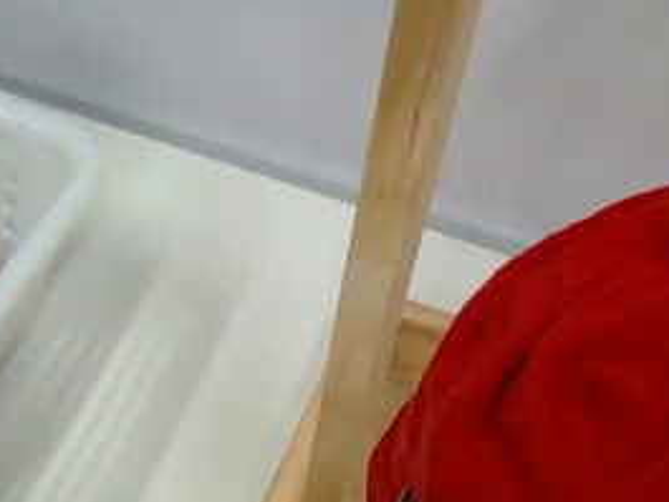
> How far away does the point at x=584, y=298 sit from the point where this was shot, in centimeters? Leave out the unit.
11.1
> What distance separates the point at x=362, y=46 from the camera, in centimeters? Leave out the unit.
61.5
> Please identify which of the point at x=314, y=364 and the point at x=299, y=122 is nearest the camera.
point at x=314, y=364
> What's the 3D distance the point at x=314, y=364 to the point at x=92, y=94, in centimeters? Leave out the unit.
27.7
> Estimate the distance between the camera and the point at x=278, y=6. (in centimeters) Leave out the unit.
61.8
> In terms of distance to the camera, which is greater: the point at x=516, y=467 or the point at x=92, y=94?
point at x=92, y=94
